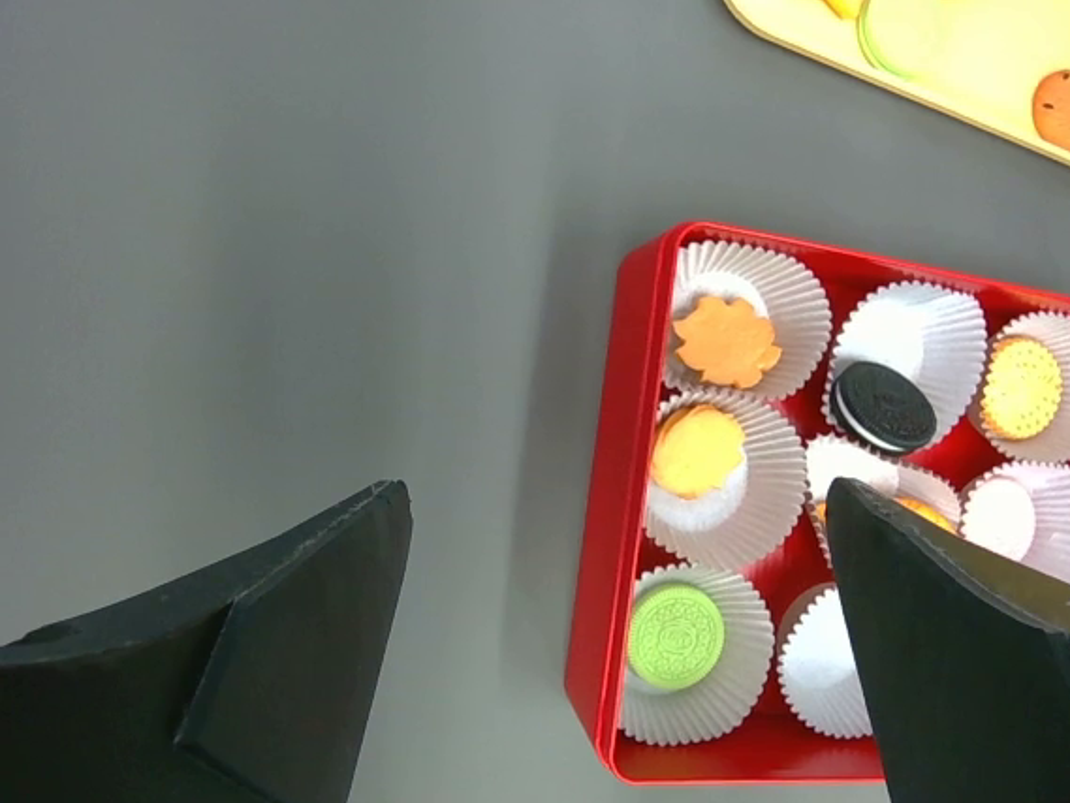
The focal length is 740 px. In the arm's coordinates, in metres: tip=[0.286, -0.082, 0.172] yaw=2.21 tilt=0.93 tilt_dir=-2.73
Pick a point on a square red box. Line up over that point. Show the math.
Square red box: at (632, 516)
Going straight down, the gripper lands at: (512, 460)
Gap right in the image ~ 0.035 m
Gap up in the image ~ -0.017 m
Image right, in the arm's axes = (cos(yaw), sin(yaw)) = (cos(2.21), sin(2.21)) = (-0.597, 0.803)
Image up, in the arm's axes = (-sin(yaw), cos(yaw)) = (-0.803, -0.597)
Move = gap right * image right + gap up * image up = 0.035 * (-0.597, 0.803) + (-0.017) * (-0.803, -0.597) = (-0.007, 0.038) m
Target = tip + move = (0.286, -0.082) + (-0.007, 0.038) = (0.279, -0.044) m
Distance to move = sqrt((-0.007)**2 + 0.038**2) = 0.039 m
Already lined up (within 0.02 m)? 0.039 >= 0.02, so no
